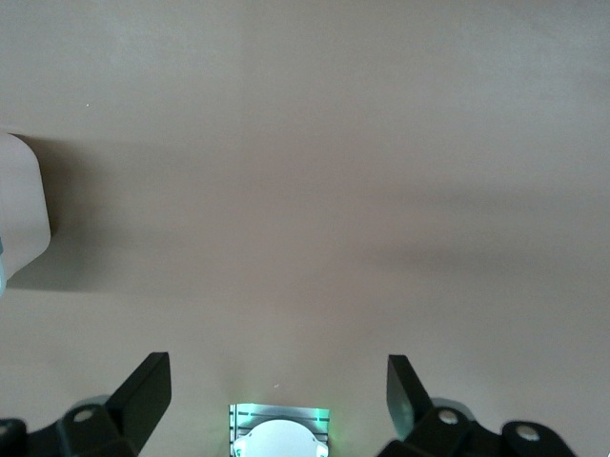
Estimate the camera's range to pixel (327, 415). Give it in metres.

About 0.707 m.

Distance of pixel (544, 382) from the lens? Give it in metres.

About 0.674 m.

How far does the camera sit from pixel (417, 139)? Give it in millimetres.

About 532 mm.

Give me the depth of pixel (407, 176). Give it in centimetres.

About 55.0 cm.

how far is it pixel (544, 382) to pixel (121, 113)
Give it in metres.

About 0.848 m.

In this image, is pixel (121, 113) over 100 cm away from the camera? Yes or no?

No.

